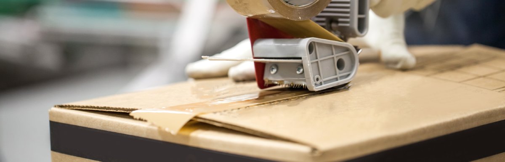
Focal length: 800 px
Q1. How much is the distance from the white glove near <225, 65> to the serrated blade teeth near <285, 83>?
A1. approximately 18.2 cm

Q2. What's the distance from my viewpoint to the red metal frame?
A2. approximately 75.4 cm

